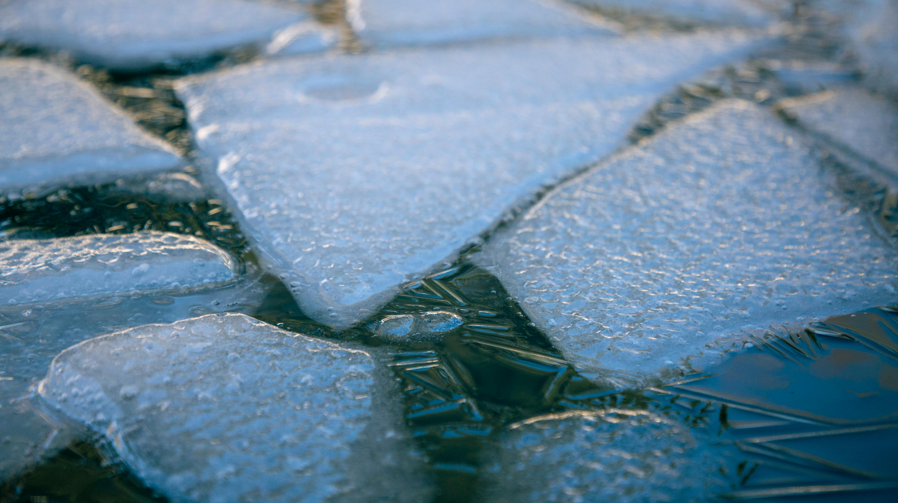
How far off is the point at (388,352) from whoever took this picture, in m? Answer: Around 0.375 m.
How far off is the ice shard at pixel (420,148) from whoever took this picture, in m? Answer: Around 0.516 m.
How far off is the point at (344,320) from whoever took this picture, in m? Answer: Around 0.390 m.
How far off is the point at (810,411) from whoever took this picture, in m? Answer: Around 0.353 m.
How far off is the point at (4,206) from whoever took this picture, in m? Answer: Around 0.451 m.
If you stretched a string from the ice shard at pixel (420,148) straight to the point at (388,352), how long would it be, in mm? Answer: Looks like 192 mm.
